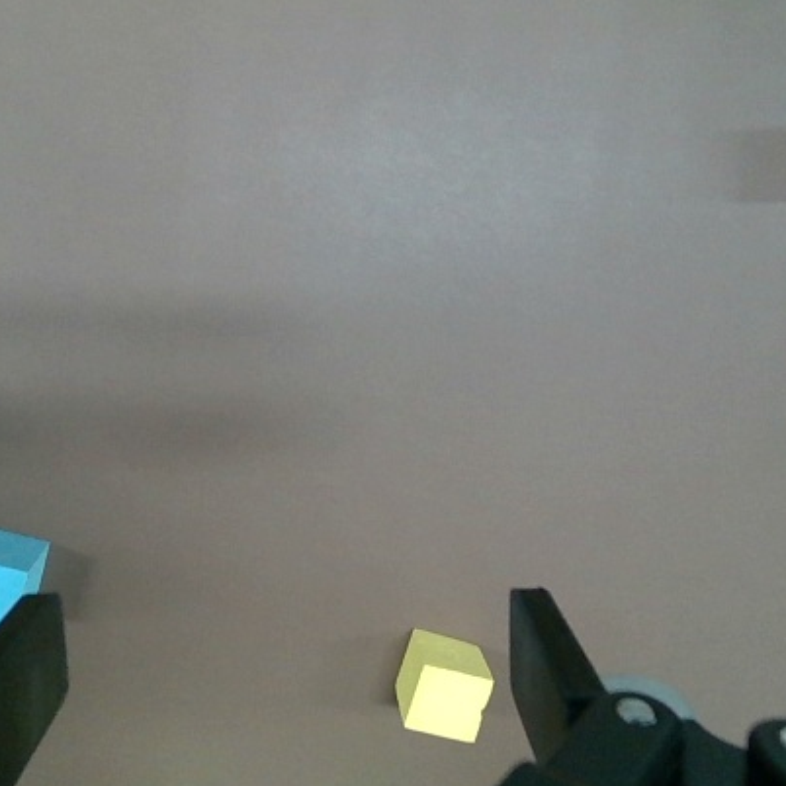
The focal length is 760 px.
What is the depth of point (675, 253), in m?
0.64
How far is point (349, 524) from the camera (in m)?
0.66
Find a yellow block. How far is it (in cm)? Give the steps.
Position in the image: (444, 681)
Endpoints: (430, 735), (457, 641)
Size in the image = sqrt((457 - 430)**2 + (735 - 641)**2) = 98 px
Actual size ~ 7.9 cm
Distance = focal length * actual size / size in the image = 760 * 7.9 / 98 = 61.3 cm
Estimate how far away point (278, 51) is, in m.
0.61
